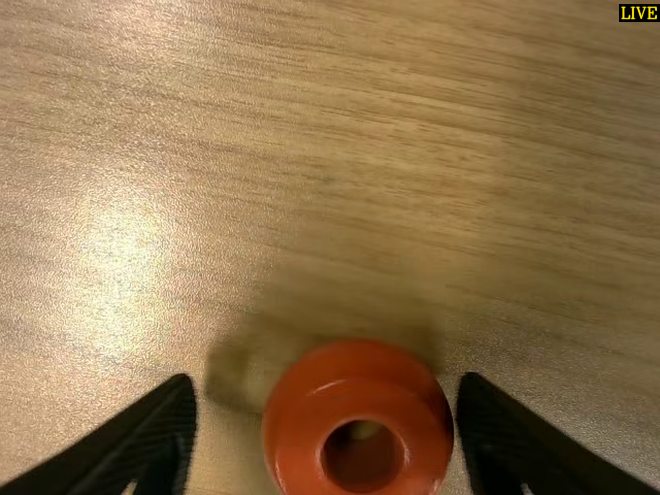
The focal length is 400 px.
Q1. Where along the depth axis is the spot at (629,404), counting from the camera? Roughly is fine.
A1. 0.10 metres

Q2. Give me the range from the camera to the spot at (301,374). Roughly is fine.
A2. 0.09 metres

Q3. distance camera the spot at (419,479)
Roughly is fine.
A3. 0.08 metres

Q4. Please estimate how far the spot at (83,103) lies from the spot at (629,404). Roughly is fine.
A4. 0.16 metres

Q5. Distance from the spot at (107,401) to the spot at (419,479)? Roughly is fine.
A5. 0.08 metres

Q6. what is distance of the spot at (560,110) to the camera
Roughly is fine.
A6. 0.09 metres

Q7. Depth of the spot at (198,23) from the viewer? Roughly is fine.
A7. 0.09 metres

